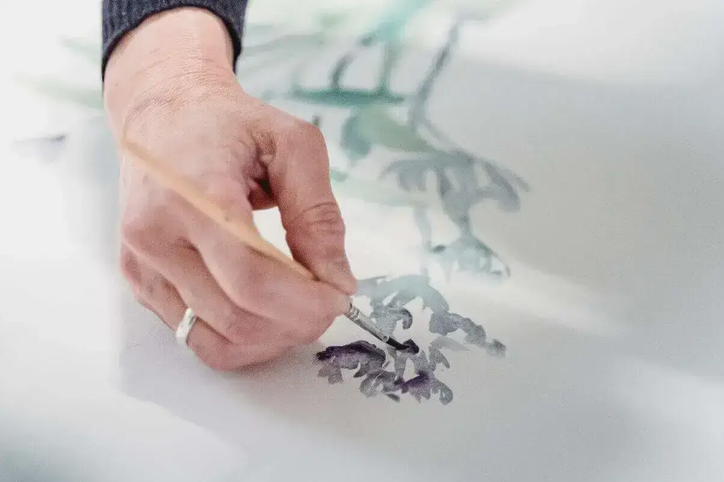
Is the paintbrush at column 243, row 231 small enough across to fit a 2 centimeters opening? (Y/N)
Y
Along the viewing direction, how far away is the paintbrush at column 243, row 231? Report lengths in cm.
approx. 39.0 centimeters
